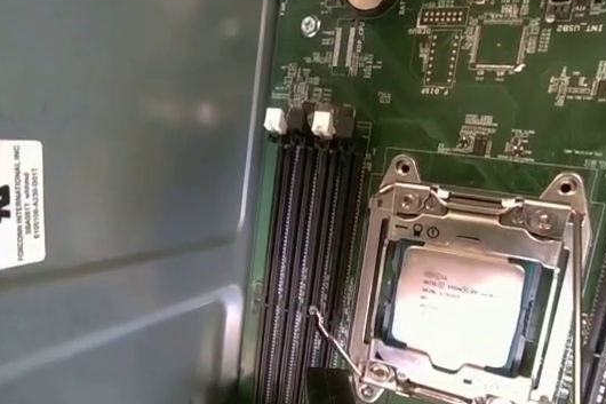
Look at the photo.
Question: Which is the closer of the two, the motherboard socket located at (475,210) or the thin lever located at (339,347)?
Answer: the motherboard socket

Question: Check whether the cpu located at (457,309) measures more than 0.08 m from side to side. (Y/N)
Answer: N

